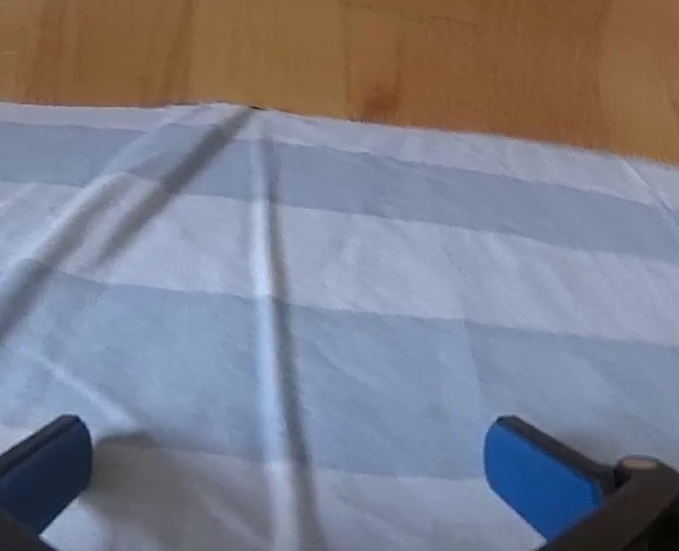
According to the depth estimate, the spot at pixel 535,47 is 389 millimeters from the camera.
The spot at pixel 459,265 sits 238 millimeters from the camera.
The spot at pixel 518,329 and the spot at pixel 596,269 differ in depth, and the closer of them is the spot at pixel 518,329.
